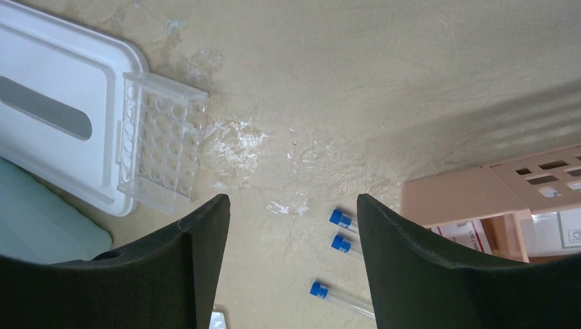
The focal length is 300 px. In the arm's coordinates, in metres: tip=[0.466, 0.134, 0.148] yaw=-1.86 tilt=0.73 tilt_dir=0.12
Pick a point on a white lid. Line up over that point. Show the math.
White lid: at (65, 63)
Spot straight below the gripper: (344, 153)
Gap right in the picture ≈ -0.315 m
Gap up in the picture ≈ 0.089 m
Picture right, in the arm's axes = (cos(yaw), sin(yaw)) = (cos(-1.86), sin(-1.86)) = (-0.285, -0.958)
Picture up, in the arm's axes = (-sin(yaw), cos(yaw)) = (0.958, -0.285)
Move = gap right × picture right + gap up × picture up = -0.315 × (-0.285, -0.958) + 0.089 × (0.958, -0.285) = (0.175, 0.276) m
Target = tip + move = (0.466, 0.134) + (0.175, 0.276) = (0.641, 0.410) m
Length of the move = √(0.175² + 0.276²) = 0.327 m
Lined up before moving (within 0.02 m)? 0.327 ≥ 0.02, so no
